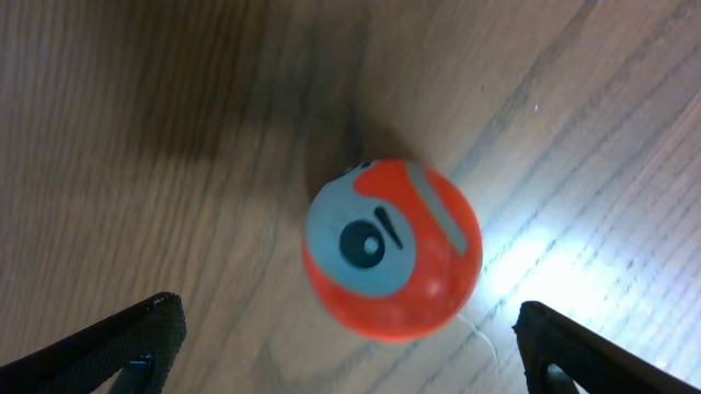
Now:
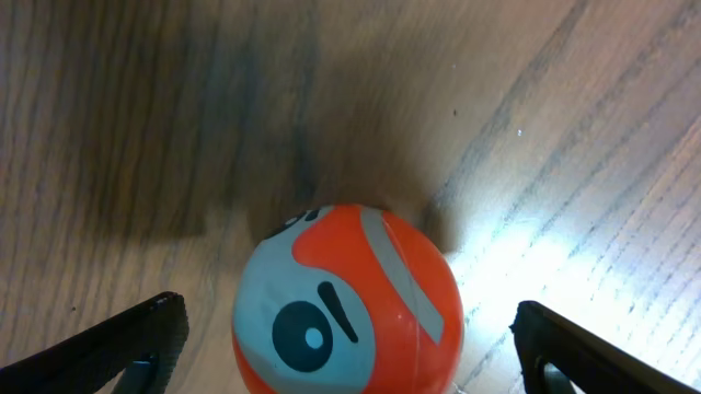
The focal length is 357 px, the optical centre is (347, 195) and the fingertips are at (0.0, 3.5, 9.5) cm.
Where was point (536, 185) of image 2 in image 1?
[549, 152]
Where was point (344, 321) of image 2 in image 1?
[393, 234]
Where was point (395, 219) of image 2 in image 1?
[433, 172]
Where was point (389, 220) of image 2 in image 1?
[428, 172]
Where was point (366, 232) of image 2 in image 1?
[410, 178]
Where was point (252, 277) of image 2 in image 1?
[320, 207]
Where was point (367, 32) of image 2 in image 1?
[411, 20]
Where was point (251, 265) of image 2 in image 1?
[319, 199]
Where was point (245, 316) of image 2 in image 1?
[315, 235]
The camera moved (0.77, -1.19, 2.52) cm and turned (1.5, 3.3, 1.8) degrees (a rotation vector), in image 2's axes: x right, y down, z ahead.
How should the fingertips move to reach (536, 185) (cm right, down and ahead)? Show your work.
Match in image 1: (549, 152)
Lens distortion: small
With the camera's turn undone = (549, 152) rotated by (-1.5, -3.3, -1.8) degrees = (521, 157)
Disparity in y = 157 - 185 = -28 px
Pixels from centre = 157 - 195 = -38 px
Depth = (focal length * move down - pixels from centre * move ahead) / disparity = (357 * (-1.19) - (-38) * 2.52) / (-28) = (-424.83 - (-95.76)) / (-28) = -329.07 / (-28) = 11.8 cm
Right of the camera = (x - centre x) * depth / focal length = (536 - 347) * 11.8 / 357 = 6.2 cm
Down from the camera = (y - centre y) * depth / focal length = (185 - 195) * 11.8 / 357 = -0.3 cm
From the fingertips = (right, down, depth) - fingertips = (6.2, -0.3, 11.8) - (0.0, 3.5, 9.5) = (6.2, -3.8, 2.3) cm
Would the fingertips close on that exact spot? no
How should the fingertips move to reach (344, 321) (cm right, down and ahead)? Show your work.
Match in image 1: (393, 234)
Lens distortion: small
With the camera's turn undone = (393, 234) rotated by (-1.5, -3.3, -1.8) degrees = (374, 242)
Disparity in y = 242 - 321 = -79 px
Pixels from centre = 242 - 195 = 47 px
Depth = (focal length * move down - pixels from centre * move ahead) / disparity = (357 * (-1.19) - 47 * 2.52) / (-79) = (-424.83 - 118.44) / (-79) = -543.27 / (-79) = 6.9 cm
Right of the camera = (x - centre x) * depth / focal length = (344 - 347) * 6.9 / 357 = -0.1 cm
Down from the camera = (y - centre y) * depth / focal length = (321 - 195) * 6.9 / 357 = 2.4 cm
From the fingertips = (right, down, depth) - fingertips = (-0.1, 2.4, 6.9) - (0.0, 3.5, 9.5) = (-0.1, -1.1, -2.6) cm
Would the fingertips close on that exact spot? no
